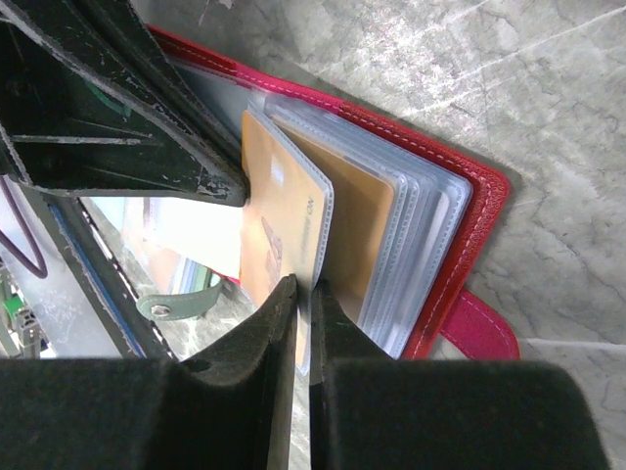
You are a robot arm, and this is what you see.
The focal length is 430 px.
Determine whether point column 230, row 356 is positioned farther from the camera than the card holder at column 483, row 220.
No
Is point column 436, row 228 less than 50mm from the camera?
No
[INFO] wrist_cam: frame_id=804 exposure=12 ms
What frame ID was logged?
804
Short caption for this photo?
Gripper handling cards in plastic sleeves
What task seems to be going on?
A gripper seems to be putting a card into a sleeve or pulling one out.
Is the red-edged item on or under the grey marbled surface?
On
Please tell me whether point column 104, row 97 or point column 476, row 133 is farther from the camera.
Point column 104, row 97
